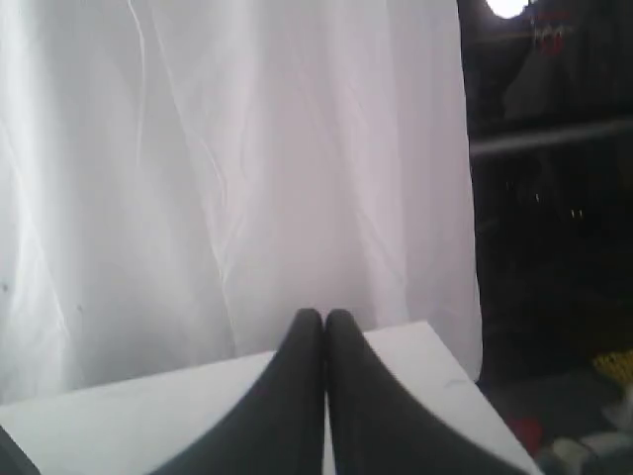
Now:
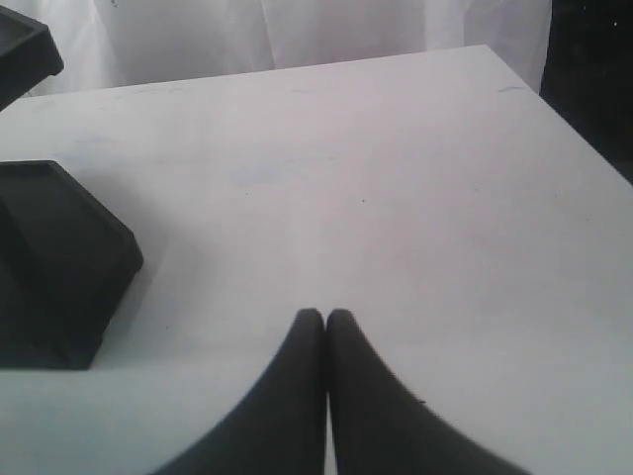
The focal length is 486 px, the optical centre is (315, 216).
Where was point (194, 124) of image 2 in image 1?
[155, 440]
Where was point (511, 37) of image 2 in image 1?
[447, 312]
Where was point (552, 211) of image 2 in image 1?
out of view
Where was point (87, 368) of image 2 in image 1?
out of view
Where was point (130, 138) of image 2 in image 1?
[87, 465]
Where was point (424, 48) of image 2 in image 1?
[372, 326]
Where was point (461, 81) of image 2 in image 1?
[409, 371]
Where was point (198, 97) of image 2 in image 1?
[159, 400]
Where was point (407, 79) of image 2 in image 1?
hidden
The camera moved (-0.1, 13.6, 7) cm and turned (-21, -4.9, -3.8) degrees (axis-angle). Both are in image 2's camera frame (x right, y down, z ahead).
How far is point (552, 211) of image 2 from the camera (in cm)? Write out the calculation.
Match in image 1: out of view, so can't triangulate
Estimated depth ≈ 39.4 cm
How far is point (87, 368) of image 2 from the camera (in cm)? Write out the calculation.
Match in image 1: out of view, so can't triangulate
Estimated depth ≈ 31.7 cm
